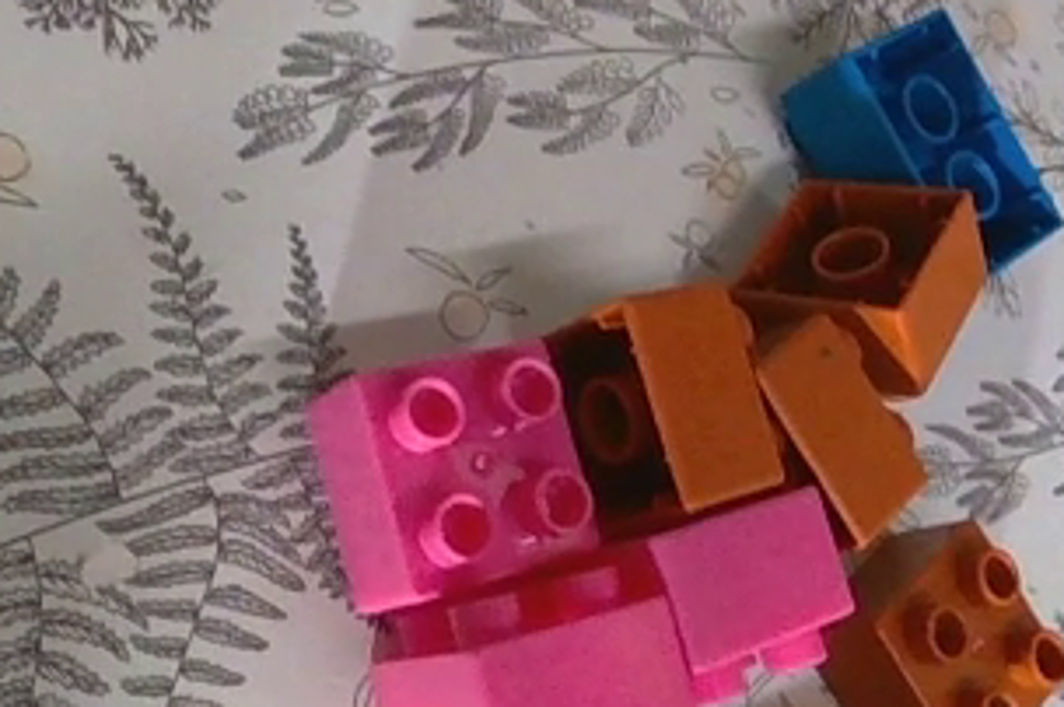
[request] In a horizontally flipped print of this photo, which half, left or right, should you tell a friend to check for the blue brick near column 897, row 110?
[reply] left
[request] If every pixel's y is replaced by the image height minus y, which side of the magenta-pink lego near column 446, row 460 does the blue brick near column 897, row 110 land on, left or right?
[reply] right
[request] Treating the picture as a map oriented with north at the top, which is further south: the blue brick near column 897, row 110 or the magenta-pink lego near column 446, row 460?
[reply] the magenta-pink lego
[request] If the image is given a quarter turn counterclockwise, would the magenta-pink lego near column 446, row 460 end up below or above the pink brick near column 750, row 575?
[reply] below
